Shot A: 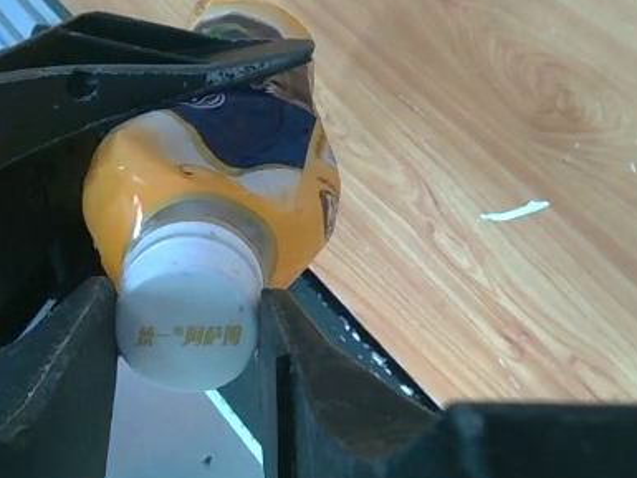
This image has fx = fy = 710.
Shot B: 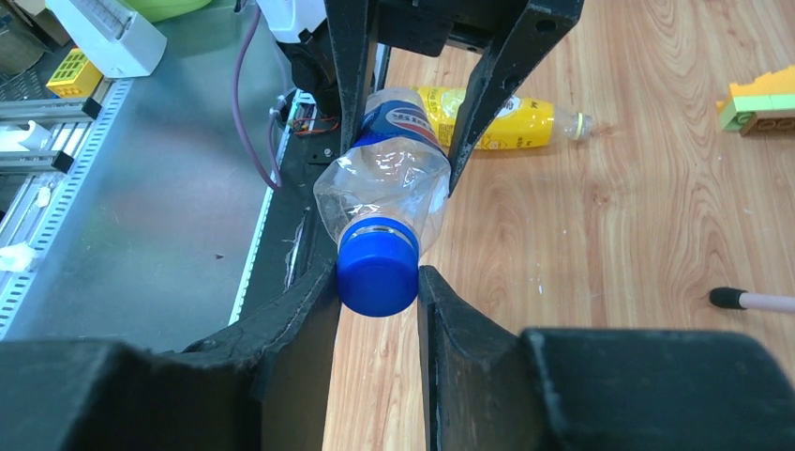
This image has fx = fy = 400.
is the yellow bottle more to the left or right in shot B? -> right
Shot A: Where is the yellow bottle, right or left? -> left
